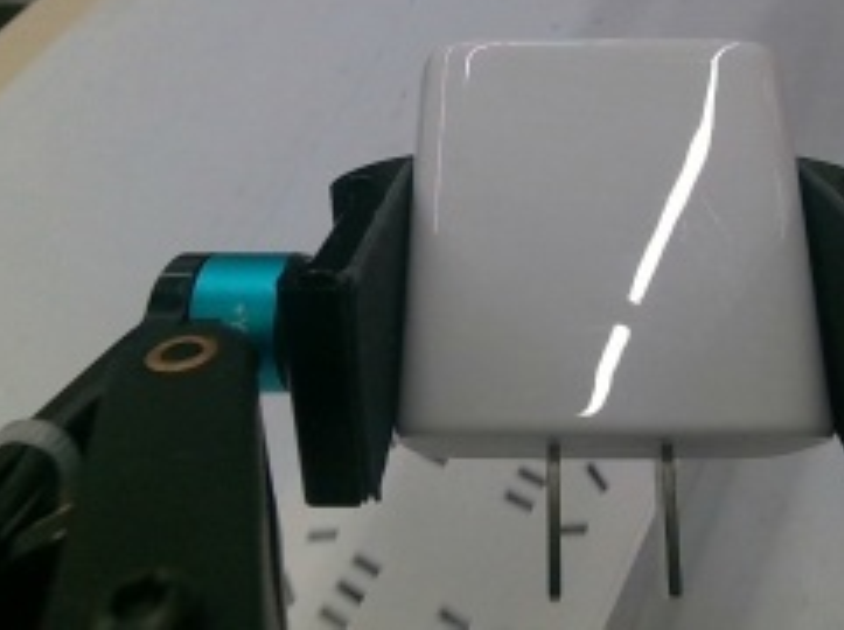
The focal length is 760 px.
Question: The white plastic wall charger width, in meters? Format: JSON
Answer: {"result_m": 0.048}

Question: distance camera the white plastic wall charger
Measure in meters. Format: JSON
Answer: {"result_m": 0.090}

